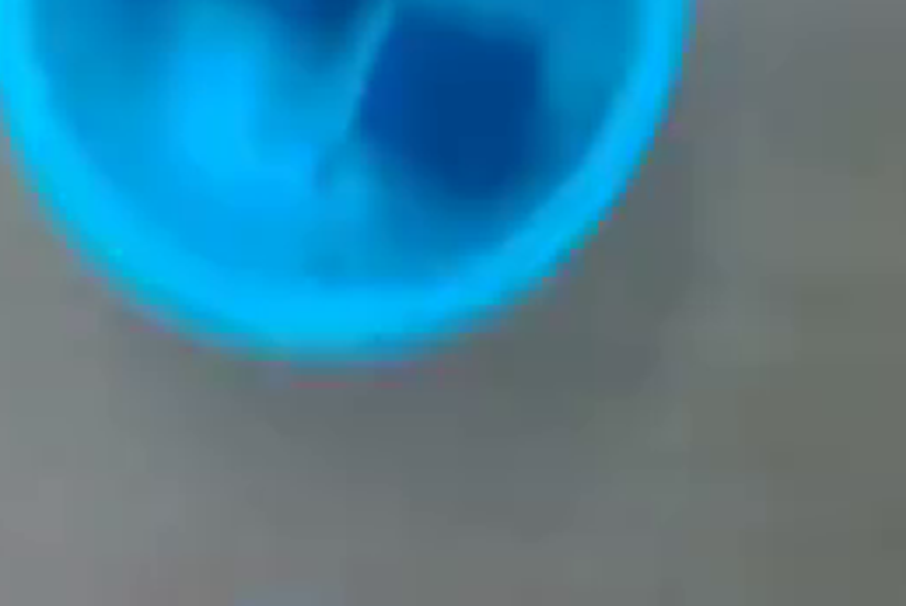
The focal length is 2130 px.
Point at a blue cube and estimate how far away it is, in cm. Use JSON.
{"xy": [453, 96], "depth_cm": 35.9}
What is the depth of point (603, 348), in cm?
38.0
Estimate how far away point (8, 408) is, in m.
0.39
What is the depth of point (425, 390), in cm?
38.4
